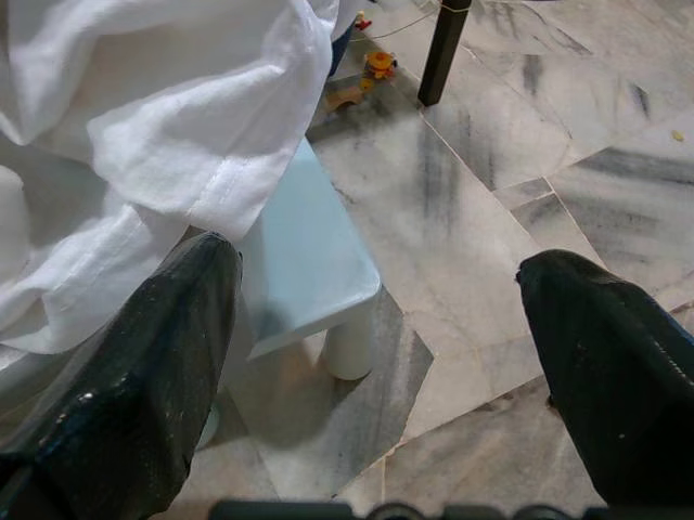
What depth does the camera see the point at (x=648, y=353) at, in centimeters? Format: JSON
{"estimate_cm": 6.3}
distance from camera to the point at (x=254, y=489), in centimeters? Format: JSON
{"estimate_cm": 62.3}
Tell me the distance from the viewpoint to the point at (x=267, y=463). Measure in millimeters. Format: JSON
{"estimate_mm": 639}
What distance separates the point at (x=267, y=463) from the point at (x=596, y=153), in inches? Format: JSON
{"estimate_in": 36.3}
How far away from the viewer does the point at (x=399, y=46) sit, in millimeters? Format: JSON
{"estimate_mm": 1087}
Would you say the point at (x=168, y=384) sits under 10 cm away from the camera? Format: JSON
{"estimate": true}
